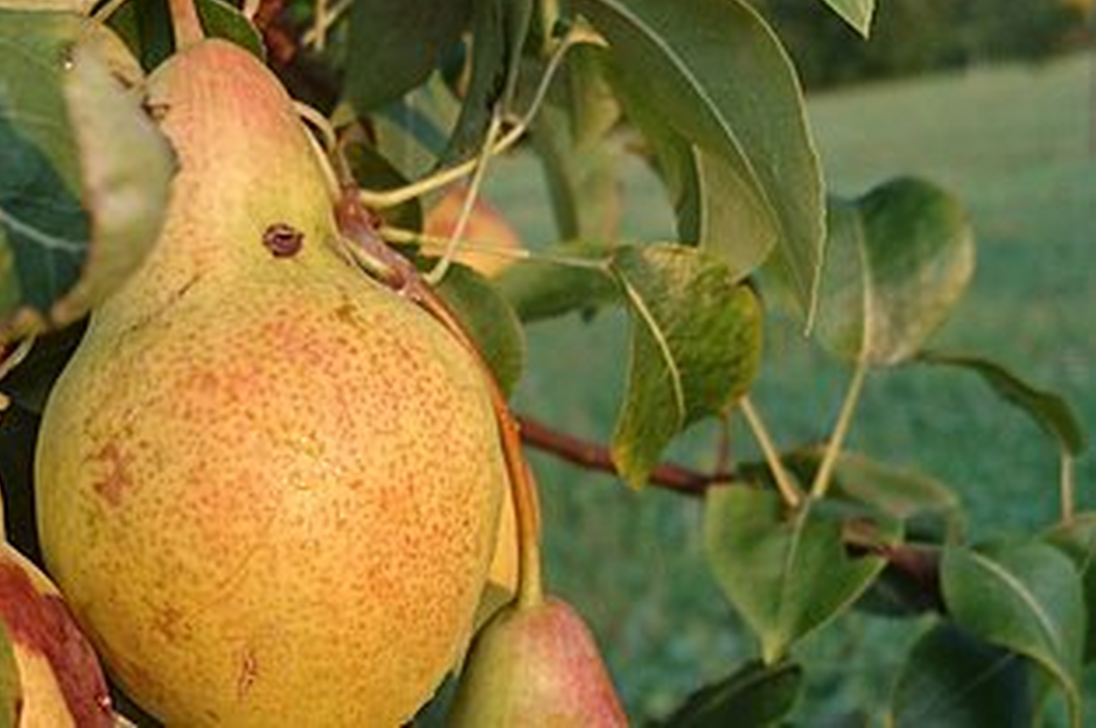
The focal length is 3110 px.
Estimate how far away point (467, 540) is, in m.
0.38
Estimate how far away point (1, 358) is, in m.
0.43
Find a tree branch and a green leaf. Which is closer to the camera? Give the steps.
Tree branch: pixel (702, 481), depth: about 57.9 cm
Green leaf: pixel (709, 78), depth: about 43.5 cm
Comparison: 43.5 < 57.9
Closer to the camera: green leaf
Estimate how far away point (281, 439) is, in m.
0.37
